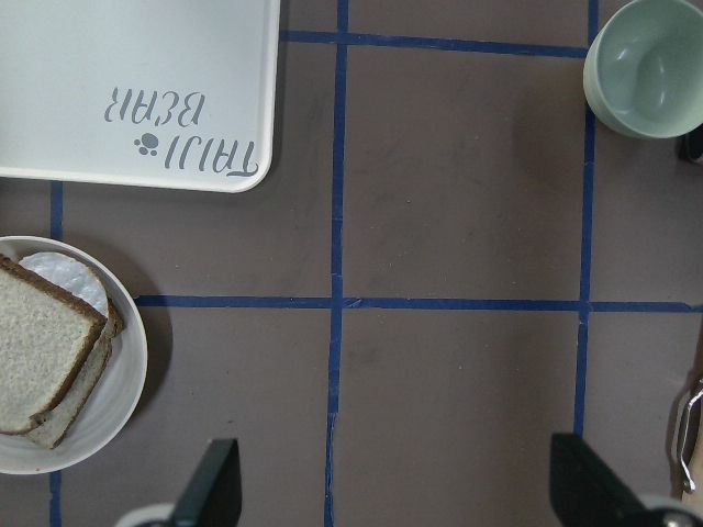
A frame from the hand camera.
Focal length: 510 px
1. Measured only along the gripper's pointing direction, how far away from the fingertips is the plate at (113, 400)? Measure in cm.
about 27.8 cm
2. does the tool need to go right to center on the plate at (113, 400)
no
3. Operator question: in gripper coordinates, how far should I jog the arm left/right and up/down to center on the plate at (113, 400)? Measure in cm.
left: 22.3 cm; down: 9.3 cm
